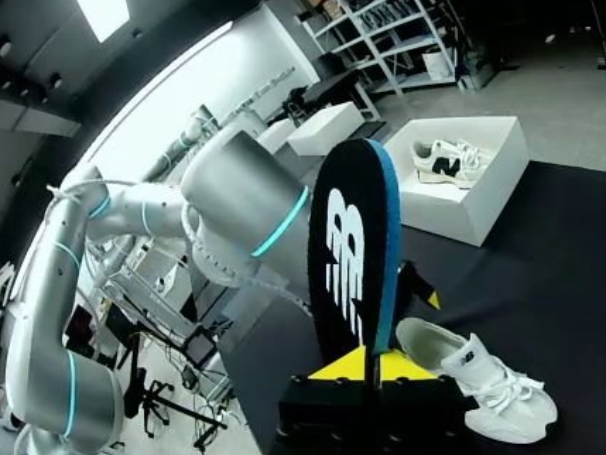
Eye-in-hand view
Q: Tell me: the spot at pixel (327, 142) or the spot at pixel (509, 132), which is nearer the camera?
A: spot at pixel (509, 132)
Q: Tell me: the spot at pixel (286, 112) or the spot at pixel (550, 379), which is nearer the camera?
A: spot at pixel (550, 379)
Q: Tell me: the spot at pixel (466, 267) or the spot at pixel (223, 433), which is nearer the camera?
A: spot at pixel (466, 267)
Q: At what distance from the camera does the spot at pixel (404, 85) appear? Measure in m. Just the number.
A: 3.63
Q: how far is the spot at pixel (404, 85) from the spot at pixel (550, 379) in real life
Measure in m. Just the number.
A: 4.14
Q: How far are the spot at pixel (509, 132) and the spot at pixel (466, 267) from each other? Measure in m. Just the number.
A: 0.32
